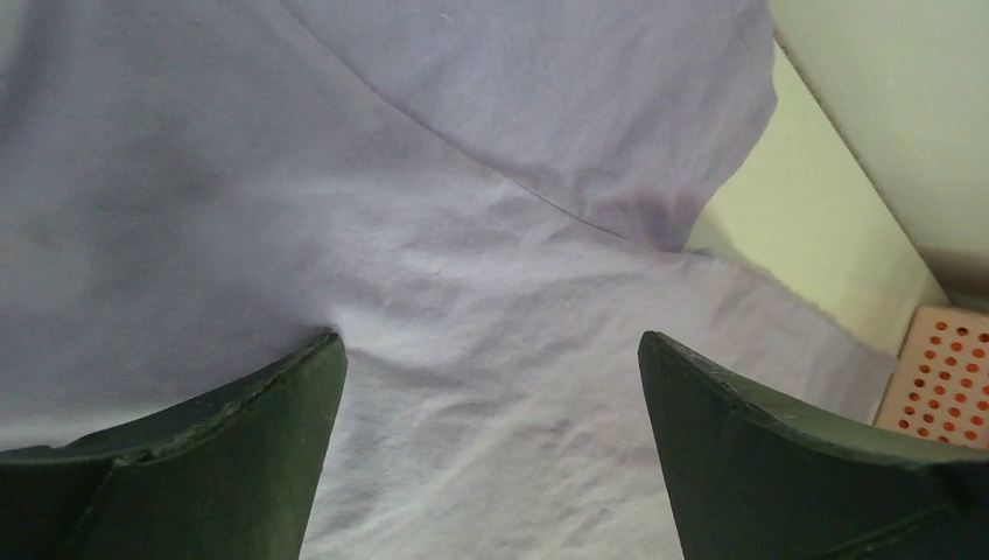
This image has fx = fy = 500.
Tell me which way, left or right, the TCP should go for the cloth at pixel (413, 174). left
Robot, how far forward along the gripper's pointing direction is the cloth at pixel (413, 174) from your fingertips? approximately 4 cm
